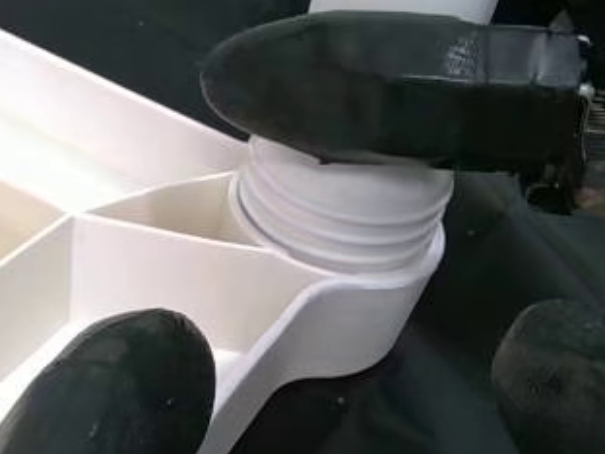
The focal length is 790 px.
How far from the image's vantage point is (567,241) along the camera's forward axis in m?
0.275

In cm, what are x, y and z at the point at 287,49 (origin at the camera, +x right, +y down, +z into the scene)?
(-0.3, -3.4, 15.3)

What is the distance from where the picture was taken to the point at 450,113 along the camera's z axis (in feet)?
0.480

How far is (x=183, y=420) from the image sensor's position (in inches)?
3.40

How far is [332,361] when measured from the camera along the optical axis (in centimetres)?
19.4

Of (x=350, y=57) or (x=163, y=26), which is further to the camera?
(x=163, y=26)

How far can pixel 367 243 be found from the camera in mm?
179

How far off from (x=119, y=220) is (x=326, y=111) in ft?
0.224

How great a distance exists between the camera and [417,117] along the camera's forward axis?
0.148 metres

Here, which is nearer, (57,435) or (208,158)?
(57,435)

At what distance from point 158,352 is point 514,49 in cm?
9.3

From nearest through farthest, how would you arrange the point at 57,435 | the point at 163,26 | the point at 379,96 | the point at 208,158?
the point at 57,435
the point at 379,96
the point at 208,158
the point at 163,26

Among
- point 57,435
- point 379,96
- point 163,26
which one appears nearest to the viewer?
point 57,435

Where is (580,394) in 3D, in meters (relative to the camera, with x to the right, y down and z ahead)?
(0.028, 0.017, 0.079)

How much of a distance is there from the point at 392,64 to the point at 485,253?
0.123m

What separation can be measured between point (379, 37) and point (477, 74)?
0.064 feet

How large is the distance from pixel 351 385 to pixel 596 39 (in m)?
0.099

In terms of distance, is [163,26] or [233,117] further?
[163,26]

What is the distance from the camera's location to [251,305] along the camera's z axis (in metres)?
0.182

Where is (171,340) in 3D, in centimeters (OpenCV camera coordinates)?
(-1.5, 1.3, 9.0)

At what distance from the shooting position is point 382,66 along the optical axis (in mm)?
146

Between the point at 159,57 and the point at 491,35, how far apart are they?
17.0 cm

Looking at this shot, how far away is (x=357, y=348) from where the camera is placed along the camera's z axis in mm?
194
